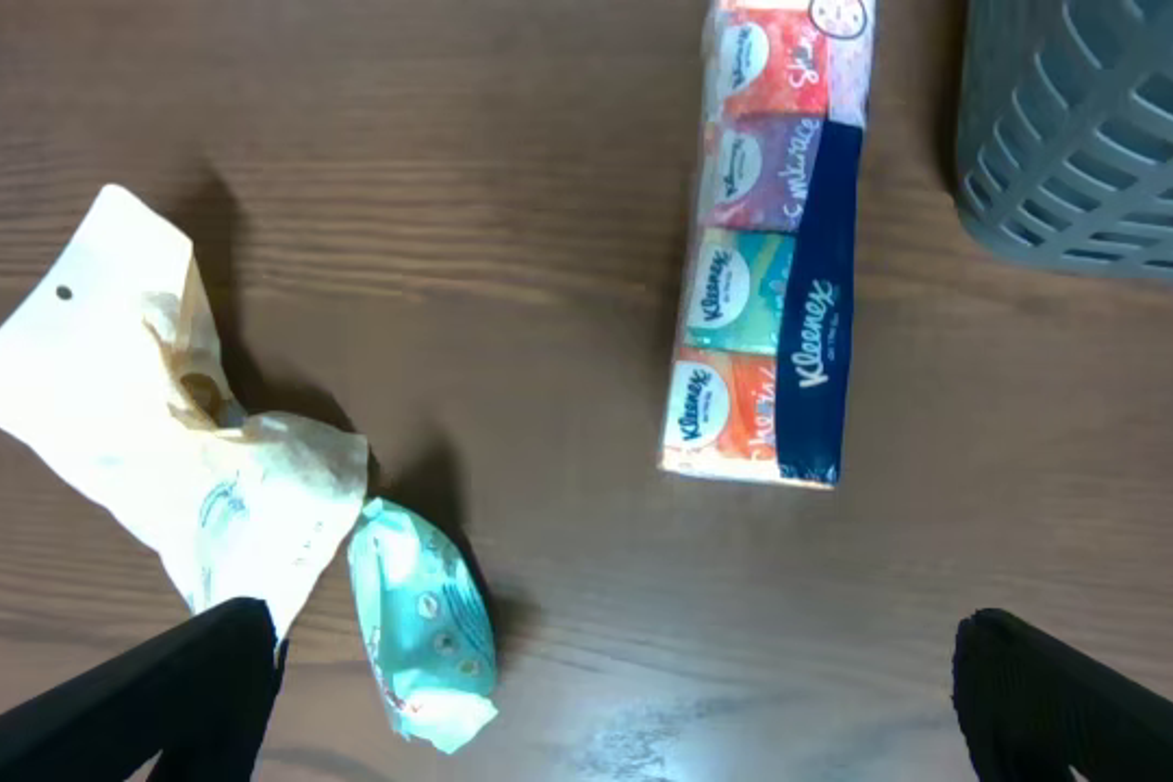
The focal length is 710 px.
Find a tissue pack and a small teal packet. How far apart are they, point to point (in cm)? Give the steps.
Tissue pack: pixel (772, 259), depth: about 29.8 cm
Small teal packet: pixel (420, 620), depth: about 31.2 cm
Difference across the image: about 21.9 cm
Depth difference = 31.2 - 29.8 = 1.4 cm
Straight-line distance = sqrt(difference across the image^2 + depth difference^2) = sqrt(21.9^2 + 1.4^2) = 21.9 cm
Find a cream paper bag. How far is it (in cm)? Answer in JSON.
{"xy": [111, 413], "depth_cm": 35.8}
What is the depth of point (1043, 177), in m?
0.248
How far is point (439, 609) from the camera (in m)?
0.319
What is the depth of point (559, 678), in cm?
33.7
